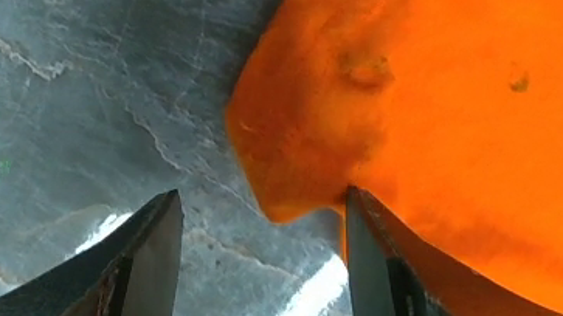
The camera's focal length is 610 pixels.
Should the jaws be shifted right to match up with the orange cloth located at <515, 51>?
yes
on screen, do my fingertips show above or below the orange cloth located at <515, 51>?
below
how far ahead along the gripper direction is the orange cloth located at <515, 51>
4.9 cm
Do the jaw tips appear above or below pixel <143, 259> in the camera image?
above
